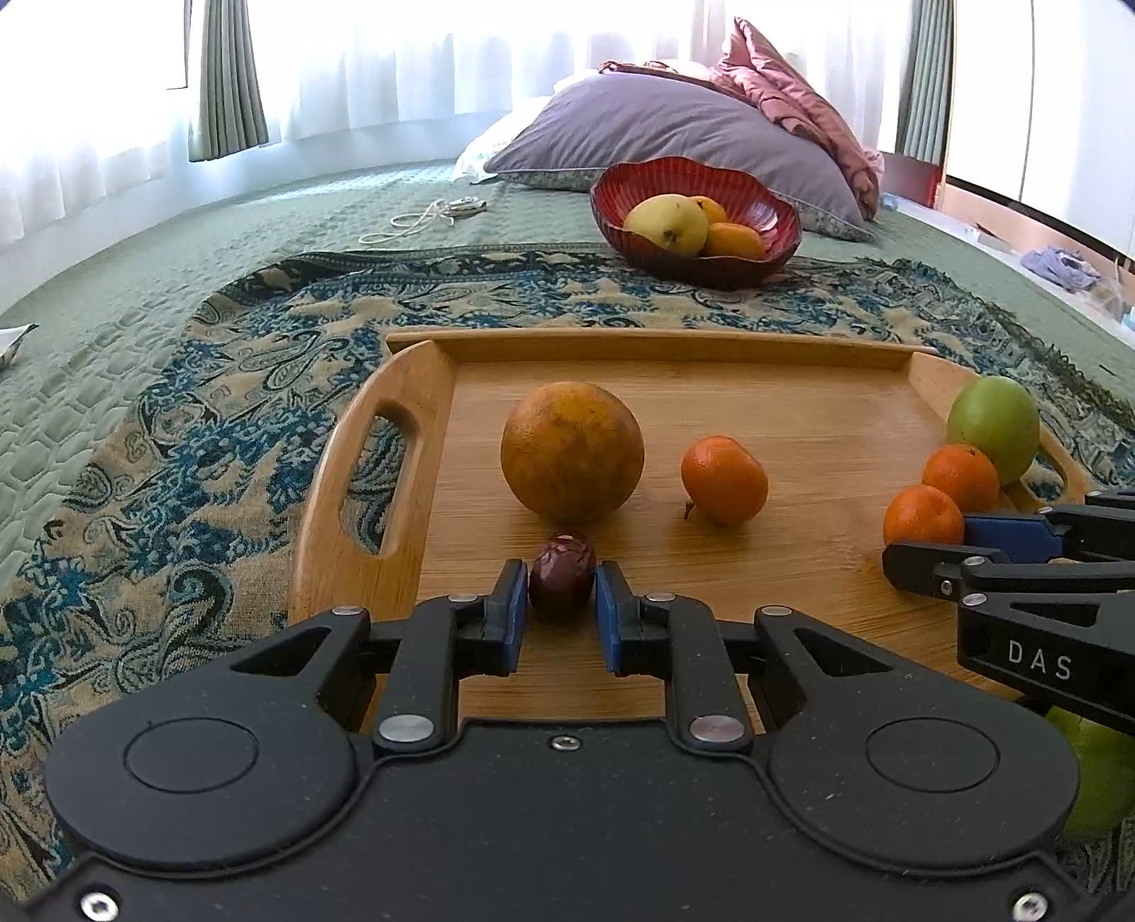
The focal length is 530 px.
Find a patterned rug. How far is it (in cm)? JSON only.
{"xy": [163, 564], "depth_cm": 18.1}
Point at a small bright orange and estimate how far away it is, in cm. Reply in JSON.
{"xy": [920, 513], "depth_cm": 16.9}
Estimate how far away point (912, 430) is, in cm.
26.1
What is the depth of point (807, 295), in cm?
43.7
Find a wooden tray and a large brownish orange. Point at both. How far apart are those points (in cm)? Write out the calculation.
Wooden tray: pixel (841, 420), depth ≈ 26.5 cm
Large brownish orange: pixel (573, 452), depth ≈ 17.6 cm
Gap across the image ≈ 15.1 cm
Depth gap = 26.5 − 17.6 = 8.9 cm
Straight-line distance = √(gap across the image² + depth gap²) = √(15.1² + 8.9²) = 17.5 cm
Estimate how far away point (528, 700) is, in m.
0.144
